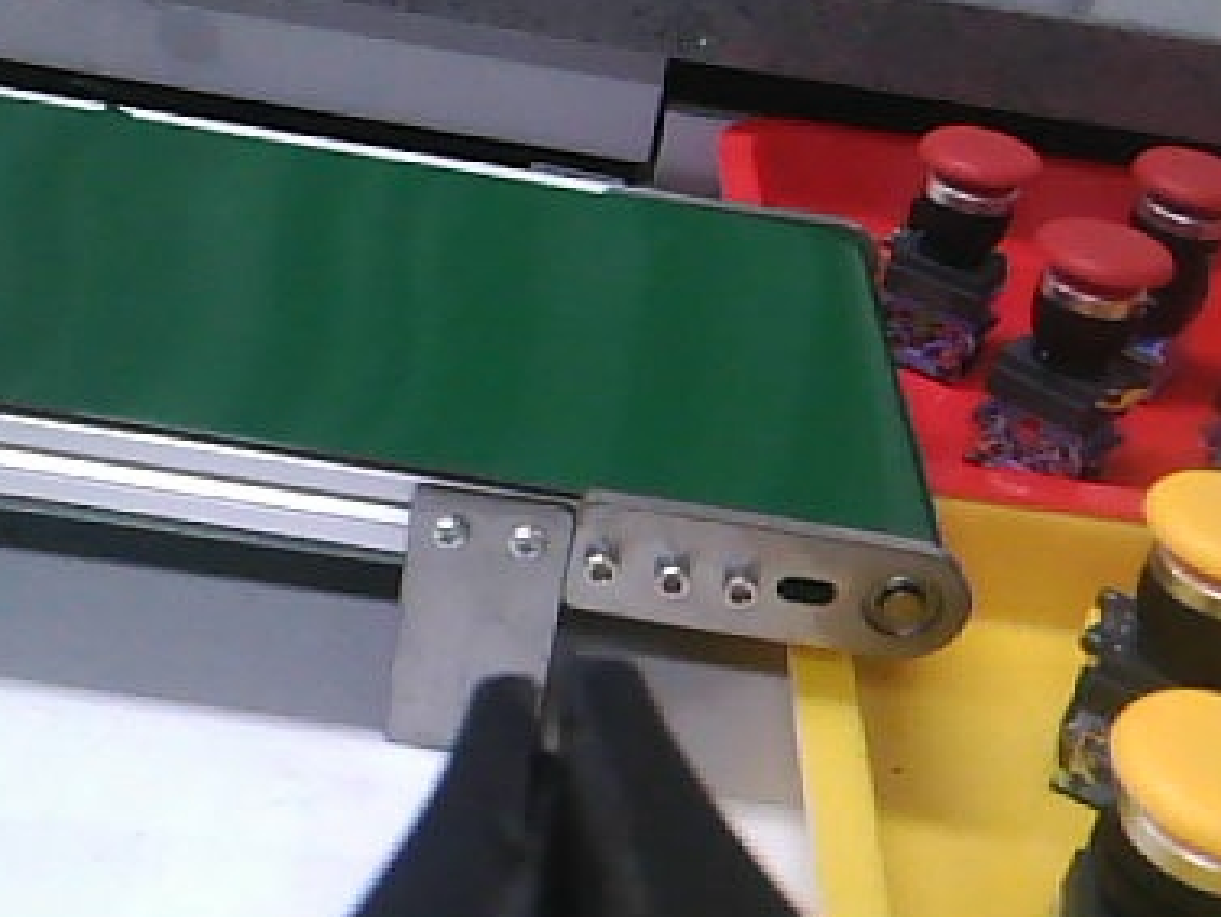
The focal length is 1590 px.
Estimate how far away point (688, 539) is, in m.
0.321
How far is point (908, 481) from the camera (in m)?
0.342
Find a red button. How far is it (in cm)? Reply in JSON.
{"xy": [1102, 257], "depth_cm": 43.9}
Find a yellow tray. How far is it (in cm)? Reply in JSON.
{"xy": [944, 831], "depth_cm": 35.0}
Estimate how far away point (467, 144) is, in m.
0.650
